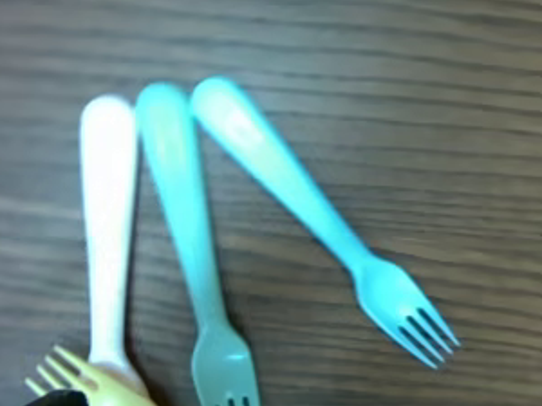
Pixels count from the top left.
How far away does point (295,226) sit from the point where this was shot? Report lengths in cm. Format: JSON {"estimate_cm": 26.0}
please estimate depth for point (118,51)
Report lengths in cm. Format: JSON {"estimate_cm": 25.5}
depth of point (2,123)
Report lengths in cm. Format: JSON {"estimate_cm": 25.4}
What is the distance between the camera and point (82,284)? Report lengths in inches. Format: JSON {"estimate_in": 10.1}
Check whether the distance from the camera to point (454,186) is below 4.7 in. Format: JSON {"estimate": false}
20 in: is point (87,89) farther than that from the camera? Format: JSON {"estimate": false}
